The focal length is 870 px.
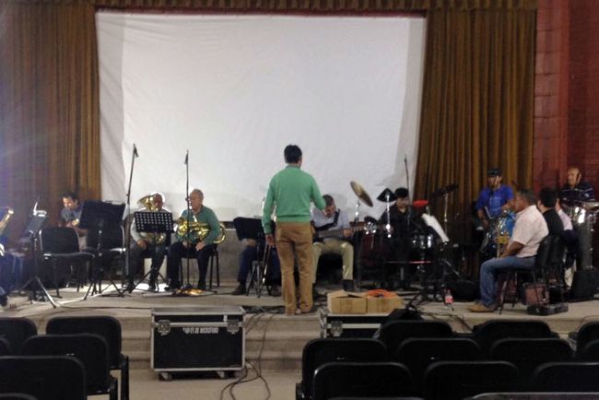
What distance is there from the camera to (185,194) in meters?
11.5

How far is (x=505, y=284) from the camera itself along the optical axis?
870 centimetres

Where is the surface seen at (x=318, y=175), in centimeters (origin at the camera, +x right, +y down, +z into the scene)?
(25, -33, 1166)

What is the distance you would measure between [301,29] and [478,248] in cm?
372

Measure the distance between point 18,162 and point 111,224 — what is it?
1.96 m

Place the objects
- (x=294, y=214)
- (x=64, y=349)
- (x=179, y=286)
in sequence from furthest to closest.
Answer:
(x=179, y=286), (x=294, y=214), (x=64, y=349)

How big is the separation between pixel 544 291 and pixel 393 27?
463cm

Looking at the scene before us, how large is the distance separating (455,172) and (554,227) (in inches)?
118

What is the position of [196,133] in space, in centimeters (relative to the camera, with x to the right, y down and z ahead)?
(-137, -89, 1165)

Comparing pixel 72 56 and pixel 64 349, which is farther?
pixel 72 56

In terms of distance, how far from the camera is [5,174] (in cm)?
1167

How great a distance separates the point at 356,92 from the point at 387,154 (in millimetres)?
929

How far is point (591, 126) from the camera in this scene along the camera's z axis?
11766 mm

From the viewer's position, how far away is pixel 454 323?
821 cm

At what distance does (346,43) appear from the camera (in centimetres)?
1170

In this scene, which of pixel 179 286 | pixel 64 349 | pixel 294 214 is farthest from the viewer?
pixel 179 286

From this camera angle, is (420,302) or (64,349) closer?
(64,349)

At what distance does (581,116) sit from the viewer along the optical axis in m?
11.8

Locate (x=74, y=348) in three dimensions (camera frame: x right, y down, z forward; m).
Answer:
(-1.19, 0.79, 4.61)

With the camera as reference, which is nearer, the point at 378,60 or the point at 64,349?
the point at 64,349

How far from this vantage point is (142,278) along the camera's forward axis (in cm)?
1084

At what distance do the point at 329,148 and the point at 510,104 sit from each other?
2.50m

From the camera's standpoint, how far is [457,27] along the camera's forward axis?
1168 cm
